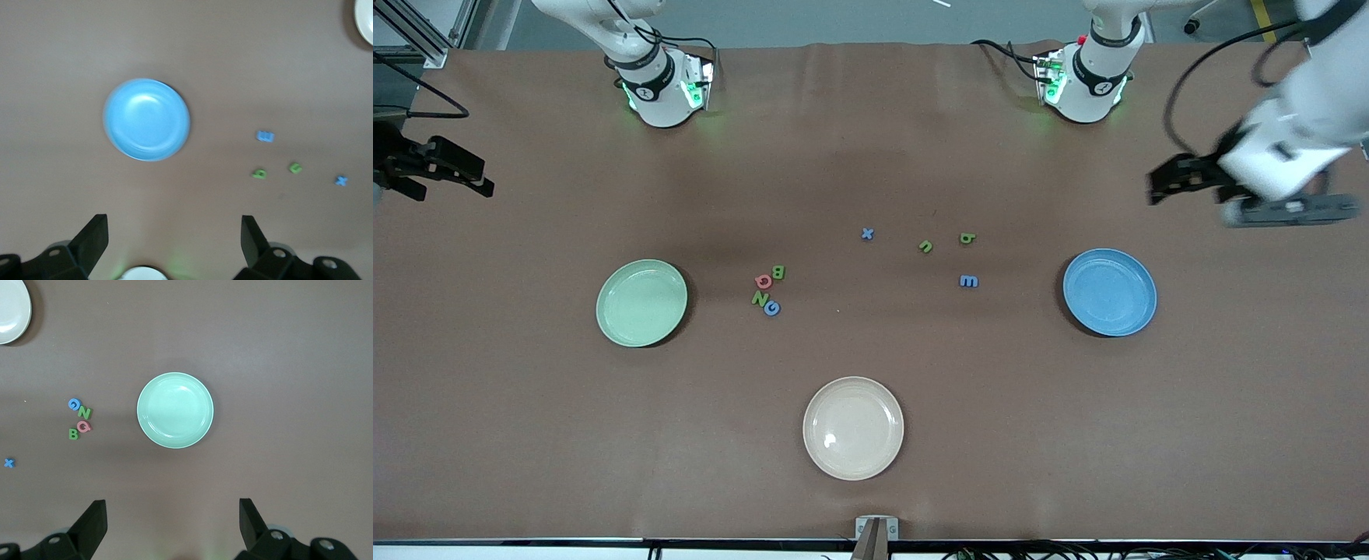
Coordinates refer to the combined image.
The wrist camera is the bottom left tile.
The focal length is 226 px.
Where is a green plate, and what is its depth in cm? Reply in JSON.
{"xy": [175, 409], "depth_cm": 60.5}
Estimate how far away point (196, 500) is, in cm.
64.9
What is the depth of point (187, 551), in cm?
67.7
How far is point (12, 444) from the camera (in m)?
0.646
